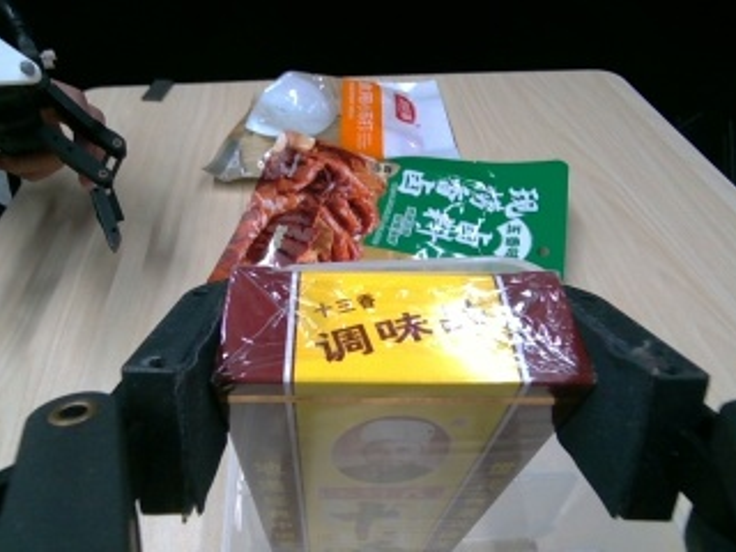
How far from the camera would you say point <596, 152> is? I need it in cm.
~46.8 centimeters
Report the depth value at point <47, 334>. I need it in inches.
~11.8 inches
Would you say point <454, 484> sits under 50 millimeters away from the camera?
nope
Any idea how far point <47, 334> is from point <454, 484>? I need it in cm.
~29.6 centimeters
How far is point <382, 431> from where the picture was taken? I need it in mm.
~82 millimeters
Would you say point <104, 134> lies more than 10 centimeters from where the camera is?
yep
